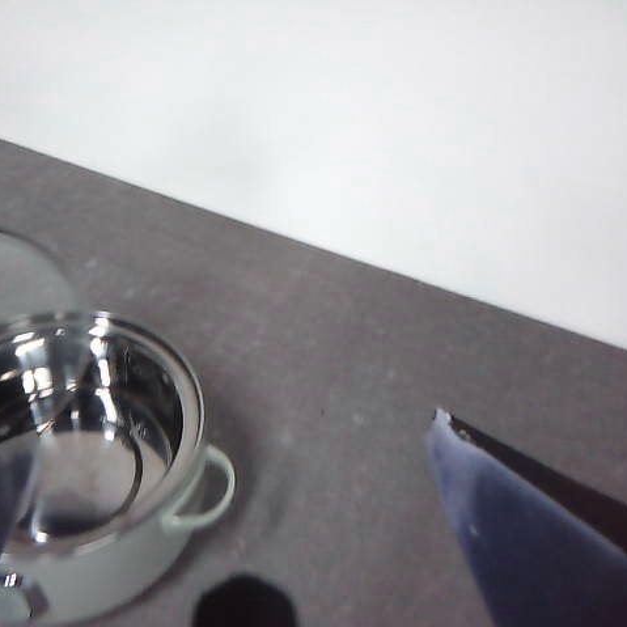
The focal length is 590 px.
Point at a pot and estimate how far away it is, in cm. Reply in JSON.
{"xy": [110, 397], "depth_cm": 56.9}
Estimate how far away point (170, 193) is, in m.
0.929
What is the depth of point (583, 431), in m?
0.671
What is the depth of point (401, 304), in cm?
80.2
